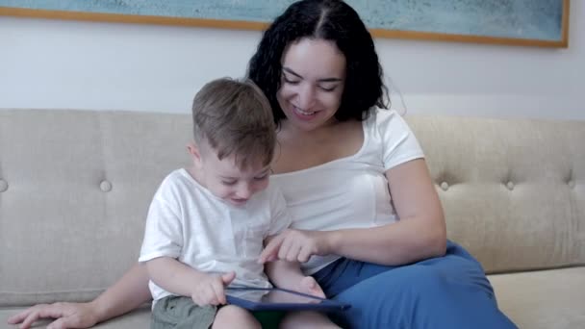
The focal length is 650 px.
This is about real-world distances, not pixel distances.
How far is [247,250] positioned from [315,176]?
0.27 metres

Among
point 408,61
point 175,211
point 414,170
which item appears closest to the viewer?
point 175,211

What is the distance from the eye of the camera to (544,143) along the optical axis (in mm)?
1974

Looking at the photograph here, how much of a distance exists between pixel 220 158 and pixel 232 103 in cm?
10

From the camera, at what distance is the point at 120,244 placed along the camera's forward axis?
151cm

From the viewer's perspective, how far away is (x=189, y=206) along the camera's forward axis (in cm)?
122

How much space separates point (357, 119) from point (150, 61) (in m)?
0.67

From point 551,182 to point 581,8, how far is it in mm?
798

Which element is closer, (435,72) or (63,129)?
(63,129)

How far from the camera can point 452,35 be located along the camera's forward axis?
2154mm

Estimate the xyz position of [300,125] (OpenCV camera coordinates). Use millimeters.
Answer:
(18, -86, 1434)

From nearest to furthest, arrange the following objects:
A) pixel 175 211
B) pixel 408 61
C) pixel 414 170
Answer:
pixel 175 211, pixel 414 170, pixel 408 61

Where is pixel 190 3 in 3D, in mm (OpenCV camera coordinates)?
(-292, -459, 1844)

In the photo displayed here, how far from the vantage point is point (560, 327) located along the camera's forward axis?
1.43 meters

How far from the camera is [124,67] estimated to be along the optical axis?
181 centimetres

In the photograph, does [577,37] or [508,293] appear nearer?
[508,293]

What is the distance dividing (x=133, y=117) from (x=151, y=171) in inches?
5.9

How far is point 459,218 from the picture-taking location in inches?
71.5

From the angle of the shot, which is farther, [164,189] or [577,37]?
[577,37]

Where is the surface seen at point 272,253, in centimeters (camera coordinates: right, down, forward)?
(-4, 17, 123)

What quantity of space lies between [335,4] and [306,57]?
0.16 meters

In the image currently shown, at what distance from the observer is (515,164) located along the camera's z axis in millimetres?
1921

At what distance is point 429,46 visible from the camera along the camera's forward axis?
2.15 m
